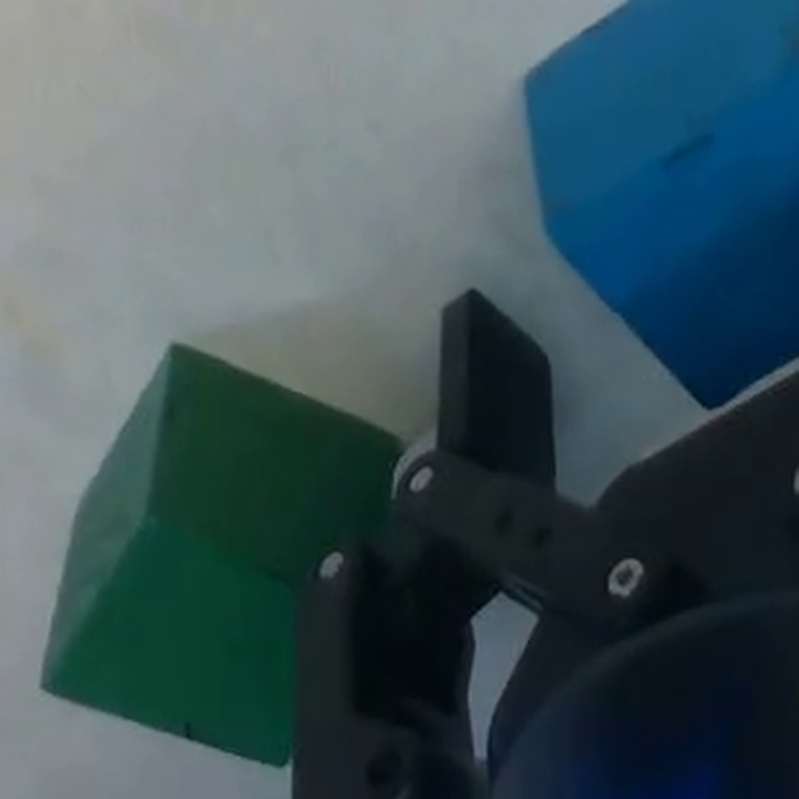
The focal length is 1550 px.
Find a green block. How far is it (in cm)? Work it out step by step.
Location: (236, 480)
Opposite edges: (147, 724), (279, 388)
Apparent size = sqrt((279 - 147)^2 + (724 - 388)^2) = 361 px
Actual size ≈ 6.7 cm
Distance = focal length * actual size / apparent size = 1550 * 6.7 / 361 = 28.8 cm
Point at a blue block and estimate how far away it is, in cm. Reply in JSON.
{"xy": [736, 188], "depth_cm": 22.4}
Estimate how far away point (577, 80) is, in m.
0.251
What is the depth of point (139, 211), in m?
0.278
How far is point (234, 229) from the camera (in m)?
0.281
